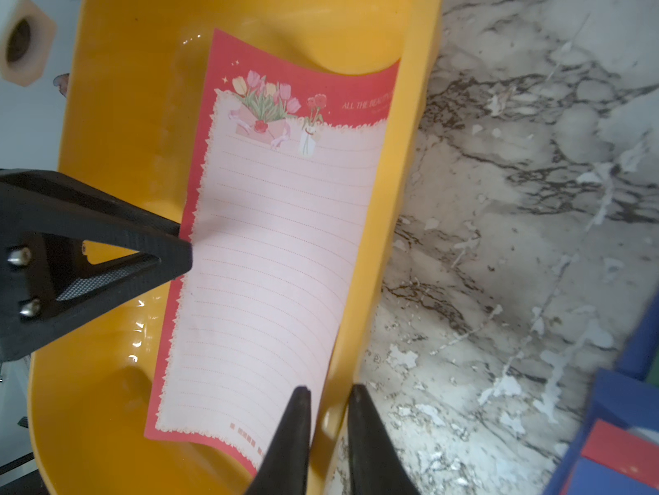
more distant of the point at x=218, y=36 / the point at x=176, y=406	The point at x=176, y=406.
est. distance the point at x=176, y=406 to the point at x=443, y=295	17.0 centimetres.
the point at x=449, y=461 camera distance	13.9 centimetres.
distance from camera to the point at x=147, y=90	20.3 centimetres.
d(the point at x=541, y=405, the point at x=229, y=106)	20.2 centimetres.
